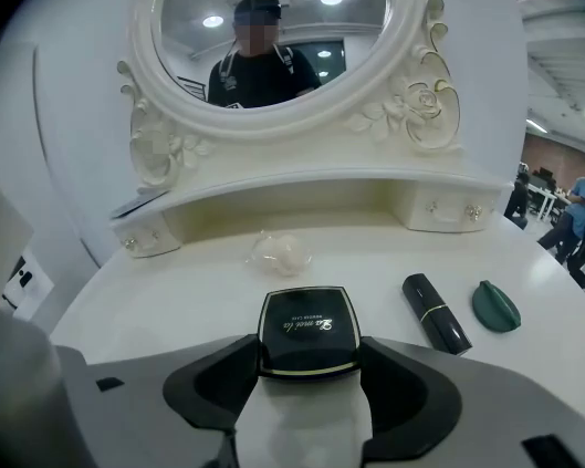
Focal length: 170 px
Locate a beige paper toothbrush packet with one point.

No beige paper toothbrush packet in view, so I can't say.

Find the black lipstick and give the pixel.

(436,312)

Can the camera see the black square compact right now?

Yes.

